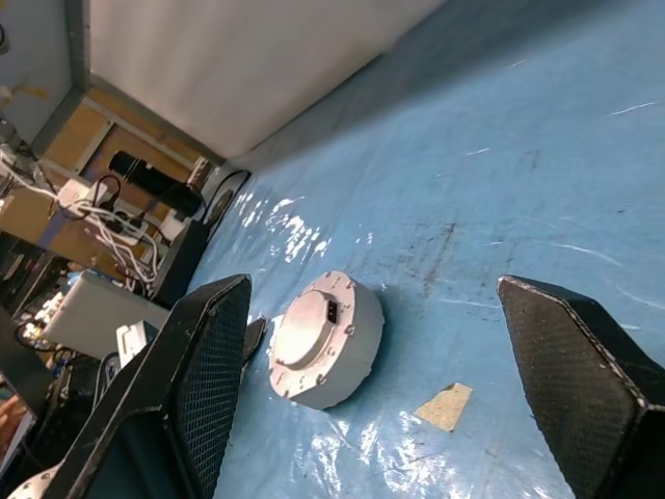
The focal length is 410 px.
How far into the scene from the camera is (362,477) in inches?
8.94

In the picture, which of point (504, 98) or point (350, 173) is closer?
point (504, 98)

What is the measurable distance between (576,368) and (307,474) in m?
0.23

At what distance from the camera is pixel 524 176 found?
0.823 ft

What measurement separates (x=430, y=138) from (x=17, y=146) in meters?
0.78

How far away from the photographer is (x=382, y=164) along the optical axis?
413 mm

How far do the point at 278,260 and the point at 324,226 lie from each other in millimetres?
86

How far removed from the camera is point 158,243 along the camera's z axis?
1038 millimetres

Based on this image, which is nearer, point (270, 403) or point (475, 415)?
point (475, 415)

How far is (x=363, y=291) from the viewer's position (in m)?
0.27

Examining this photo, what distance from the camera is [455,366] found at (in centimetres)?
21.8

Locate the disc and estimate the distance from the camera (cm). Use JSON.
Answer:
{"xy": [321, 338], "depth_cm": 25.6}

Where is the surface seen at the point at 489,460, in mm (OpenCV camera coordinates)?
(71, 90, 178)

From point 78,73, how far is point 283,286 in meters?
0.81

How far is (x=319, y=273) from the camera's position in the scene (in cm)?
39.5

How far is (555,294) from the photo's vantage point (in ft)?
0.27

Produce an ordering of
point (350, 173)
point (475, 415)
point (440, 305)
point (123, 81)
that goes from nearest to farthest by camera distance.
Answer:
1. point (475, 415)
2. point (440, 305)
3. point (350, 173)
4. point (123, 81)

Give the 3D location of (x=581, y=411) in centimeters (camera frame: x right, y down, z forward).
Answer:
(4.4, 2.7, 7.0)
